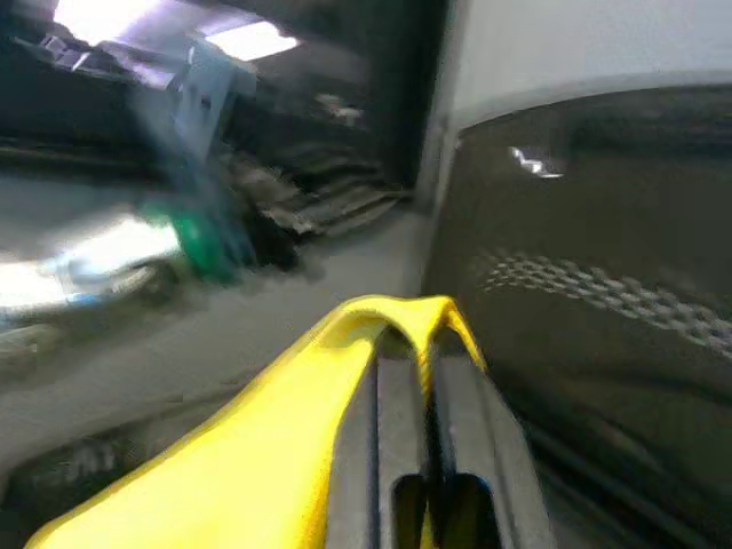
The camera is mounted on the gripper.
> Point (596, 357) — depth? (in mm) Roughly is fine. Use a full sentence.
The depth of point (596, 357) is 349 millimetres.
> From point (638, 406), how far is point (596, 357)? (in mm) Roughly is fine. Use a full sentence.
The distance separating point (638, 406) and point (596, 357) is roughly 42 millimetres.
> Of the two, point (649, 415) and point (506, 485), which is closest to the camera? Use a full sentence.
Checking point (649, 415) against point (506, 485), the one with less depth is point (506, 485).
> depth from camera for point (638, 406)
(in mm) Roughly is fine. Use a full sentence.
In this image, the depth of point (638, 406) is roughly 325 millimetres.
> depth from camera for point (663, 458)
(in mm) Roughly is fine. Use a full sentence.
Along the camera's viewing axis, point (663, 458) is 313 millimetres out.
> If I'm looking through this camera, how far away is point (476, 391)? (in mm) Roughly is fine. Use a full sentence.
Point (476, 391) appears at a camera distance of 78 millimetres.
